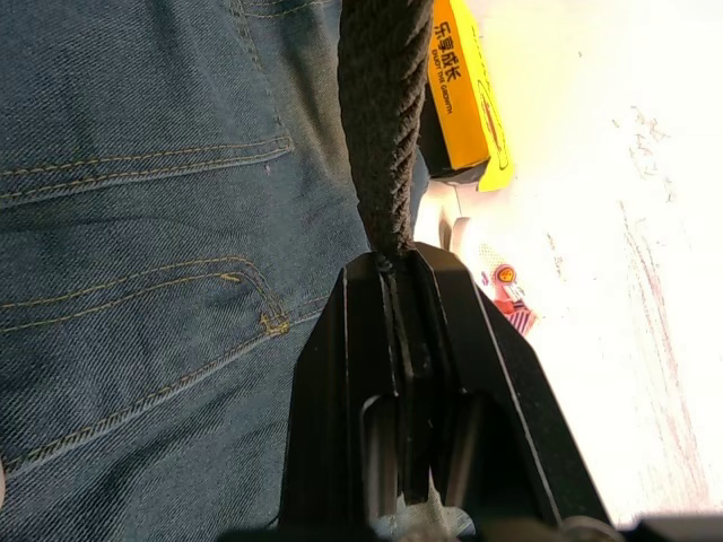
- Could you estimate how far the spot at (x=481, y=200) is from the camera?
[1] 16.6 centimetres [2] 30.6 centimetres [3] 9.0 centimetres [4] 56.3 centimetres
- 4
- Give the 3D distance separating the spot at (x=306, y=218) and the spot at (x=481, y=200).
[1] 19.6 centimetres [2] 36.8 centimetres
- 2
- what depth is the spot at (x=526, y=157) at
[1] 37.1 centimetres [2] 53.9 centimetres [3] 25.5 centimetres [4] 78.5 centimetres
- 2
